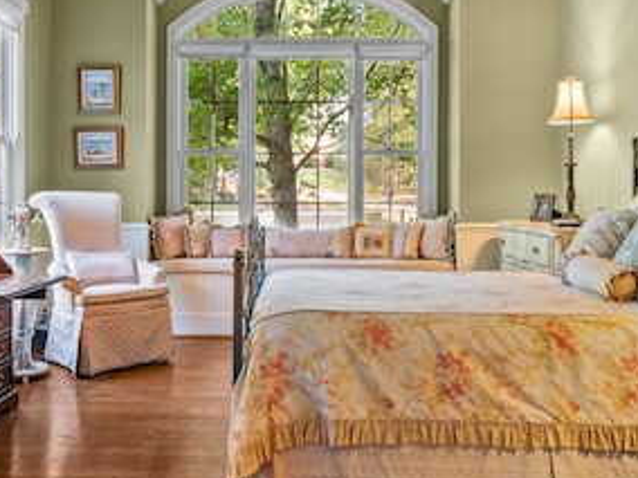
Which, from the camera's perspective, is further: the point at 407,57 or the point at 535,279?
the point at 407,57

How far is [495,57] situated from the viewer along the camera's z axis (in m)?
5.54

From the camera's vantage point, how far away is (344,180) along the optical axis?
20.2 feet

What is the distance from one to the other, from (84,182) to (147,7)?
149 centimetres

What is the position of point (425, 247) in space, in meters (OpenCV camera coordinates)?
(0.85, 0.06, 5.75)

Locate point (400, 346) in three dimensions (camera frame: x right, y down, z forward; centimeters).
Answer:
(27, 35, 239)

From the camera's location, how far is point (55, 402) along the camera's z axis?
377 centimetres

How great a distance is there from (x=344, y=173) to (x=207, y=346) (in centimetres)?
195

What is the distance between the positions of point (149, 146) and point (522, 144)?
2.97 m

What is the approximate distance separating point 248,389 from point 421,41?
440 centimetres

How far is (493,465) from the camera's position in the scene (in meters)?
2.41

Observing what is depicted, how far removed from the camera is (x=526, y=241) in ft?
15.1

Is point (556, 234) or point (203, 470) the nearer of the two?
point (203, 470)

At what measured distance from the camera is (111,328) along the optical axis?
434cm

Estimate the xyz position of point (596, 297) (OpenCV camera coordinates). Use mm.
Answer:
(1056, 214, 2778)

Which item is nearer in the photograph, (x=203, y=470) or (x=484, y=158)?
(x=203, y=470)

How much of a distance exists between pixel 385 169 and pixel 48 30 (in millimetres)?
2985

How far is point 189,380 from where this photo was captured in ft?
13.9

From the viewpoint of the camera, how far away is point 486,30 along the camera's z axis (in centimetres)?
552

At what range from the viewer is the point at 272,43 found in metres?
5.97

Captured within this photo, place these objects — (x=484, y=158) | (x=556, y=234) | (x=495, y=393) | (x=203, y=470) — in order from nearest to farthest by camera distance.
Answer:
1. (x=495, y=393)
2. (x=203, y=470)
3. (x=556, y=234)
4. (x=484, y=158)

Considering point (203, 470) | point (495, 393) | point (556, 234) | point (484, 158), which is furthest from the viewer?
point (484, 158)

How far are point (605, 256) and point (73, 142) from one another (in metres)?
4.05
